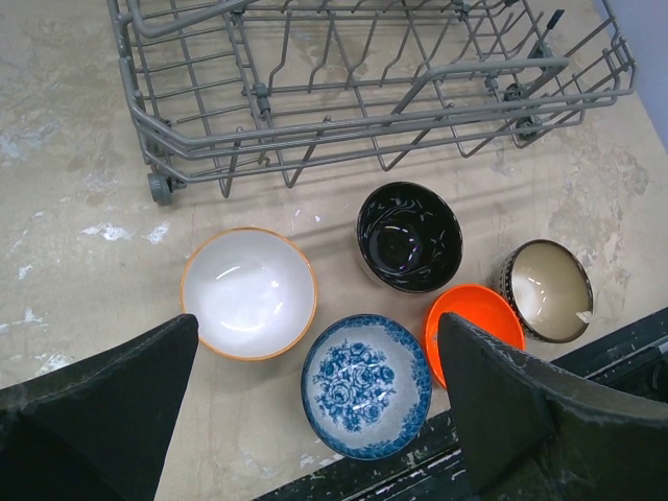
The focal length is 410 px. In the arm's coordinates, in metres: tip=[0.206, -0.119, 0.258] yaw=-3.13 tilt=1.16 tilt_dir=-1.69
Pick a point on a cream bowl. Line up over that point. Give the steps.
Cream bowl: at (248, 289)
Spot straight below the gripper: (253, 356)
Offset right in the image ~ -0.004 m
Offset up in the image ~ 0.062 m
Image right, in the arm's axes = (cos(yaw), sin(yaw)) = (cos(-3.13), sin(-3.13)) = (-1.000, -0.012)
Image up, in the arm's axes = (-sin(yaw), cos(yaw)) = (0.012, -1.000)
Move = offset right * image right + offset up * image up = -0.004 * (-1.000, -0.012) + 0.062 * (0.012, -1.000) = (0.005, -0.062) m
Target = tip + move = (0.206, -0.119) + (0.005, -0.062) = (0.211, -0.181) m
Distance to move = sqrt(0.005**2 + (-0.062)**2) = 0.062 m
Lined up before moving (within 0.02 m)? 0.062 >= 0.02, so no
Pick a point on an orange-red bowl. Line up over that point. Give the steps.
Orange-red bowl: at (476, 303)
Spot straight below the gripper: (253, 356)
Offset right in the image ~ 0.225 m
Offset up in the image ~ 0.058 m
Image right, in the arm's axes = (cos(yaw), sin(yaw)) = (cos(-3.13), sin(-3.13)) = (-1.000, -0.012)
Image up, in the arm's axes = (-sin(yaw), cos(yaw)) = (0.012, -1.000)
Move = offset right * image right + offset up * image up = 0.225 * (-1.000, -0.012) + 0.058 * (0.012, -1.000) = (-0.224, -0.061) m
Target = tip + move = (0.206, -0.119) + (-0.224, -0.061) = (-0.018, -0.180) m
Distance to move = sqrt((-0.224)**2 + (-0.061)**2) = 0.232 m
Lined up before moving (within 0.02 m)? 0.232 >= 0.02, so no
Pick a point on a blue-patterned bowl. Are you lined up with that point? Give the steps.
Blue-patterned bowl: at (365, 375)
Spot straight below the gripper: (253, 356)
Offset right in the image ~ 0.113 m
Offset up in the image ~ -0.012 m
Image right, in the arm's axes = (cos(yaw), sin(yaw)) = (cos(-3.13), sin(-3.13)) = (-1.000, -0.012)
Image up, in the arm's axes = (-sin(yaw), cos(yaw)) = (0.012, -1.000)
Move = offset right * image right + offset up * image up = 0.113 * (-1.000, -0.012) + (-0.012) * (0.012, -1.000) = (-0.113, 0.011) m
Target = tip + move = (0.206, -0.119) + (-0.113, 0.011) = (0.093, -0.108) m
Distance to move = sqrt((-0.113)**2 + 0.011**2) = 0.114 m
Lined up (within 0.02 m)? 0.114 >= 0.02, so no
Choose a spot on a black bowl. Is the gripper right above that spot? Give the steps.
Black bowl: at (409, 232)
Spot straight below the gripper: (253, 356)
Offset right in the image ~ 0.162 m
Offset up in the image ~ 0.136 m
Image right, in the arm's axes = (cos(yaw), sin(yaw)) = (cos(-3.13), sin(-3.13)) = (-1.000, -0.012)
Image up, in the arm's axes = (-sin(yaw), cos(yaw)) = (0.012, -1.000)
Move = offset right * image right + offset up * image up = 0.162 * (-1.000, -0.012) + 0.136 * (0.012, -1.000) = (-0.160, -0.138) m
Target = tip + move = (0.206, -0.119) + (-0.160, -0.138) = (0.046, -0.257) m
Distance to move = sqrt((-0.160)**2 + (-0.138)**2) = 0.211 m
Lined up (within 0.02 m)? 0.211 >= 0.02, so no
